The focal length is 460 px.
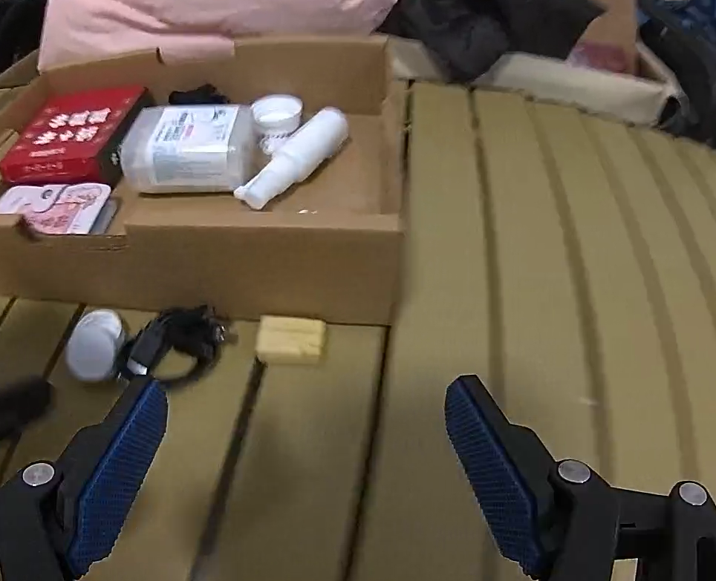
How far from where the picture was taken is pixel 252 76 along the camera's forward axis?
32.5cm

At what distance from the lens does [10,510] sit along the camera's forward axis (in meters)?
0.055

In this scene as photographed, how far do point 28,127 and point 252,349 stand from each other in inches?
11.21

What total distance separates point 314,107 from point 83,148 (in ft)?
0.602

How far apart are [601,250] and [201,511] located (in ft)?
0.901

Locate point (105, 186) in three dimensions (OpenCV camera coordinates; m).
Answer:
(-0.168, -0.068, 0.266)

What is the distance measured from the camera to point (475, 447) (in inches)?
3.85

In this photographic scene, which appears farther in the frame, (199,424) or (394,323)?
(394,323)

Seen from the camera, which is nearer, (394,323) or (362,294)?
(362,294)

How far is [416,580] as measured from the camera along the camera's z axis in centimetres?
15.7

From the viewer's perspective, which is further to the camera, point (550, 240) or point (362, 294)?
point (550, 240)

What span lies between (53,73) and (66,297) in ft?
0.774

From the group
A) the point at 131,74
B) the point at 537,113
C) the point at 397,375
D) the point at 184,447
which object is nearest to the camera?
the point at 184,447

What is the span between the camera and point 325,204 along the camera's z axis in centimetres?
28.2

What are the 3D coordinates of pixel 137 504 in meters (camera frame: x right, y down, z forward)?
(-0.094, 0.097, 0.169)

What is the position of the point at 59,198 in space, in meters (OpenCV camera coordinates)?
(-0.204, -0.061, 0.261)

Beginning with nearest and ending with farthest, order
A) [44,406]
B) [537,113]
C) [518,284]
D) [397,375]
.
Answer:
[44,406], [397,375], [518,284], [537,113]

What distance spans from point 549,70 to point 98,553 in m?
0.496

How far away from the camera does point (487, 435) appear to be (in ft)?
0.303

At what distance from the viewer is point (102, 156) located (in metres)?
0.271

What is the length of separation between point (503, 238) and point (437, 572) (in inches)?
7.65

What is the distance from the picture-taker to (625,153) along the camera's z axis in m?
0.345

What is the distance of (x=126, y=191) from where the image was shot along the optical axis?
0.948 ft
